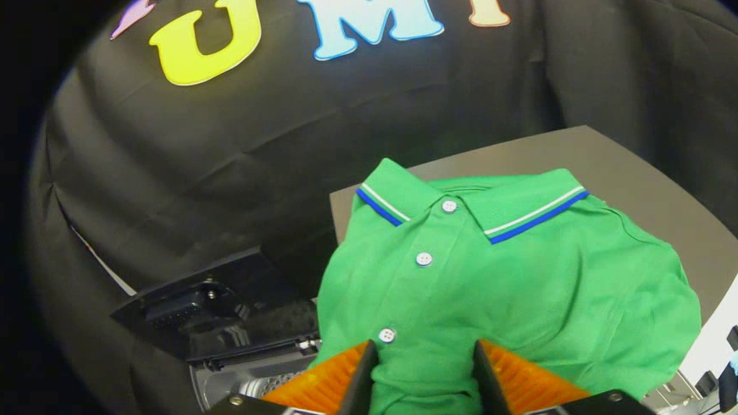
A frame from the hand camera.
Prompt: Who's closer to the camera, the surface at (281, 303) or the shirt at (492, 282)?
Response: shirt at (492, 282)

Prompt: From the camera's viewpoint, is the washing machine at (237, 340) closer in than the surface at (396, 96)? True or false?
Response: True.

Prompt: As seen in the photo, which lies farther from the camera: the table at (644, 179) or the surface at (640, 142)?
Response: surface at (640, 142)

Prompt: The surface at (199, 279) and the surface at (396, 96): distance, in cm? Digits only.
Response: 69.6

